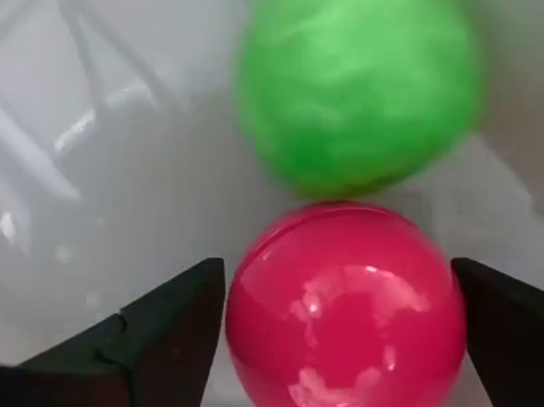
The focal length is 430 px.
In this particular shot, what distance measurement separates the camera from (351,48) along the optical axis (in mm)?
95

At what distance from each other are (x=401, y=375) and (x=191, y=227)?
0.258 ft

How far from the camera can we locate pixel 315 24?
0.097m

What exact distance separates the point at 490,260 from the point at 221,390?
0.089 m

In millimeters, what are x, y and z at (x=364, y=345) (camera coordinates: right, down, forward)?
(17, 25, 75)

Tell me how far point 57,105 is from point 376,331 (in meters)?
0.121

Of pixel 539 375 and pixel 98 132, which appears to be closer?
pixel 539 375

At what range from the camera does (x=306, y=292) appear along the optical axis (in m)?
0.077

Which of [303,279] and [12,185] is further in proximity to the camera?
[12,185]

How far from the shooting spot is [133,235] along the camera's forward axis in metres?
0.136

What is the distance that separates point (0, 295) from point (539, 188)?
0.167 m

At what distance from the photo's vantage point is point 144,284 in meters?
0.134

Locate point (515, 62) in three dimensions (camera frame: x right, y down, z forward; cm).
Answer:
(7.1, -4.1, 11.9)

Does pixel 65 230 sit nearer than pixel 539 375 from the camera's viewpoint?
No

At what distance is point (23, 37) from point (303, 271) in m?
0.125

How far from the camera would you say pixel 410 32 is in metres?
0.096

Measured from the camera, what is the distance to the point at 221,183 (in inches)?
5.20

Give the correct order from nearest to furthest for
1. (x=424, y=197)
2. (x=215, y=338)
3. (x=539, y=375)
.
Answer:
(x=539, y=375) < (x=215, y=338) < (x=424, y=197)

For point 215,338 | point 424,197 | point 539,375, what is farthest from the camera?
point 424,197

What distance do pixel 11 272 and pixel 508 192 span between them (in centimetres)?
15.4

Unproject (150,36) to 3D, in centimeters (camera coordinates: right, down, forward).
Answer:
(-3.8, -5.2, 13.7)

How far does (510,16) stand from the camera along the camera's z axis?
0.392 feet

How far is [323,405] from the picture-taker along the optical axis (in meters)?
0.077
